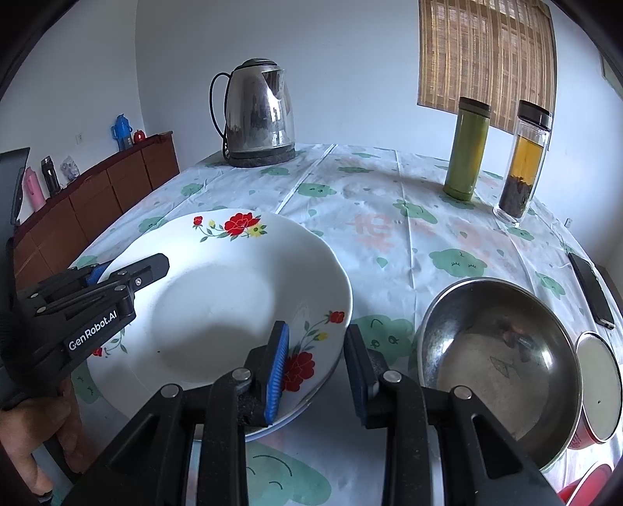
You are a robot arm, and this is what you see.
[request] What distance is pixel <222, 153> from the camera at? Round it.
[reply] 0.58 meters from the camera.
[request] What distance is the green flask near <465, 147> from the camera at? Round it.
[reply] 0.30 meters from the camera.
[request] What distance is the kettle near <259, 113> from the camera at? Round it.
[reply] 0.41 meters from the camera.
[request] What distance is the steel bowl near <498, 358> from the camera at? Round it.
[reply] 0.12 meters from the camera.
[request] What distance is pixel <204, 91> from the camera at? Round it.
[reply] 1.44 meters from the camera.
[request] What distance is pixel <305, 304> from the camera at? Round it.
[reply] 0.15 meters from the camera.
